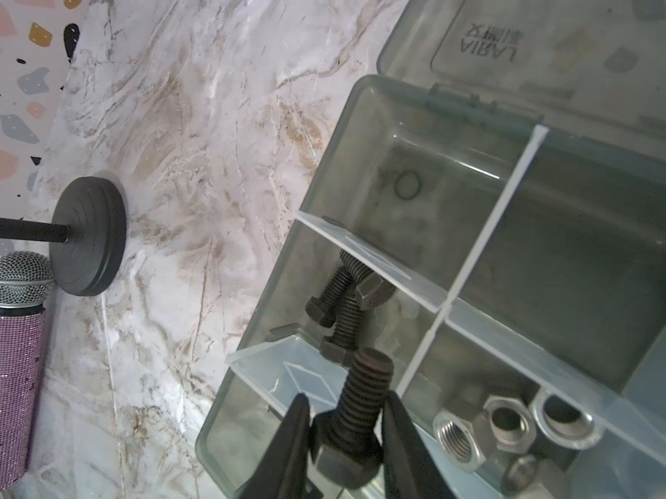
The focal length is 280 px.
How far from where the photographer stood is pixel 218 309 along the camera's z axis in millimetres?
218

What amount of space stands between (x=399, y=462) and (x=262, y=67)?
0.238 m

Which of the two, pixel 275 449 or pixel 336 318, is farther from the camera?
pixel 336 318

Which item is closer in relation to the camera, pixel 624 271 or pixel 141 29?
pixel 624 271

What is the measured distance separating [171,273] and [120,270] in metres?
0.077

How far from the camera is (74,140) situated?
0.337 metres

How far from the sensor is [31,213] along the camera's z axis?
1.240 feet

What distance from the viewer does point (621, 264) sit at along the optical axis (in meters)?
0.110

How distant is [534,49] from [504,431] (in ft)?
0.551

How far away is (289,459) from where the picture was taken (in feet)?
0.223

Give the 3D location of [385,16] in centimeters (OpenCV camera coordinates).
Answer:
(3.3, -13.4, 17.0)

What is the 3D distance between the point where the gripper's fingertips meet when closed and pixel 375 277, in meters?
0.057

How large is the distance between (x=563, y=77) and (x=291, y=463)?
0.180 metres

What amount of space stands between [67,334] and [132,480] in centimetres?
16.5

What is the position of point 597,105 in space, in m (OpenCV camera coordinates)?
(0.118, -0.060, 0.119)

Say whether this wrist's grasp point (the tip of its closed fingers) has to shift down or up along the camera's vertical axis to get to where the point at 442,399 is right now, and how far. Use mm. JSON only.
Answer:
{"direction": "down", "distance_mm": 21}

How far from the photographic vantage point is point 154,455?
0.792 ft

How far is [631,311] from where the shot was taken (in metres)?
0.108

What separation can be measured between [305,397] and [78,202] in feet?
1.061

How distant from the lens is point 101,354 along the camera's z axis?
0.285 meters

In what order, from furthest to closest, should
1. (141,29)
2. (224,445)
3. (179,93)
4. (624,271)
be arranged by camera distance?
(141,29) > (179,93) > (224,445) > (624,271)

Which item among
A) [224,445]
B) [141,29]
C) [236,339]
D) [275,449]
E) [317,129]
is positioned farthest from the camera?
[141,29]

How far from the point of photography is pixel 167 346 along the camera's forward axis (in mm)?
242

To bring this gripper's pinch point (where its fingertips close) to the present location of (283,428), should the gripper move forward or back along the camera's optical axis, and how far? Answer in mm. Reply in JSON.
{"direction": "back", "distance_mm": 18}

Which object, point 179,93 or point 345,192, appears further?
point 179,93

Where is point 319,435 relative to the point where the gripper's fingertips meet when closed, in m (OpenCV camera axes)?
(-0.009, 0.001, -0.012)

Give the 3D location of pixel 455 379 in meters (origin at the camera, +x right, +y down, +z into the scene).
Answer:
(0.062, 0.060, 0.137)
